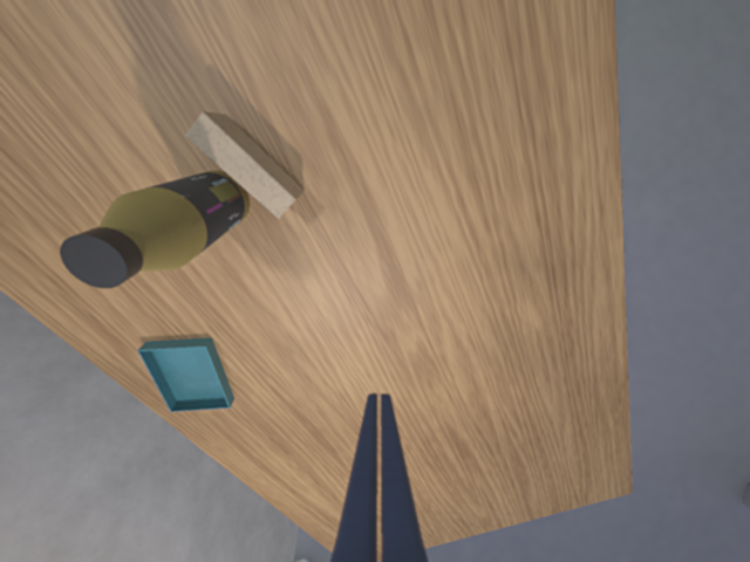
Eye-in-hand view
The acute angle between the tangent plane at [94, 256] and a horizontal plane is 0 deg.
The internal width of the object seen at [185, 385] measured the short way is 8 cm.
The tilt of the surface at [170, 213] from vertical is 24 deg.
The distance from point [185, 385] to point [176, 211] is 31 cm.
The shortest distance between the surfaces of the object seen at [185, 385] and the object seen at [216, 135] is 20 cm.
